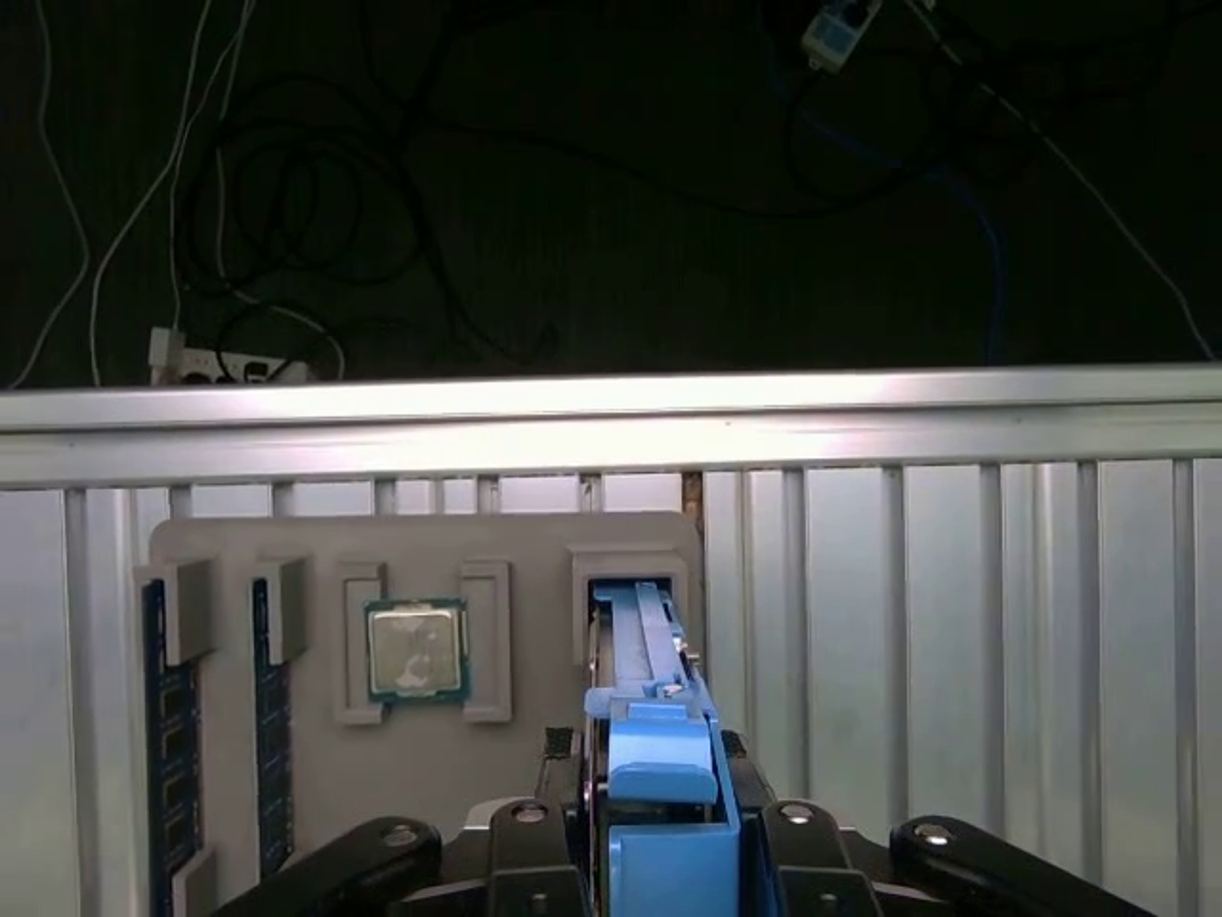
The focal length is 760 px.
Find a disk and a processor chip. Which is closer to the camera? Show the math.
Disk: at (636, 650), depth: about 18.6 cm
Processor chip: at (417, 650), depth: about 27.5 cm
Comparison: 18.6 < 27.5
Answer: disk
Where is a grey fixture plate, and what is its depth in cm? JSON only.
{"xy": [516, 556], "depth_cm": 28.8}
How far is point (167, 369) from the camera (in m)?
1.09
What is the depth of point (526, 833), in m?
0.10
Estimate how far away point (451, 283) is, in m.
1.11
